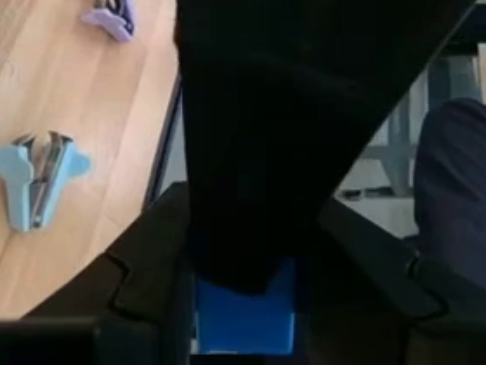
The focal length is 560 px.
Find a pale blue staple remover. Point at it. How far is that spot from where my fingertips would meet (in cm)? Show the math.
Where the fingertips would meet: pixel (238, 201), depth ≈ 11.0 cm
Pale blue staple remover: pixel (33, 174), depth ≈ 30.2 cm
Forward = object depth − fingertip depth = 30.2 − 11.0 = 19.2 cm
Right of the fingertips ≈ -9.2 cm
Down from the fingertips ≈ 1.9 cm
Straight-line distance = √(forward² + right² + down²) = √(19.2² + (-9.2)² + 1.9²) = 21.4 cm
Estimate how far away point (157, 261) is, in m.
0.073
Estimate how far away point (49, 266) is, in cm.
33.6
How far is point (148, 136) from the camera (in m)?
0.442
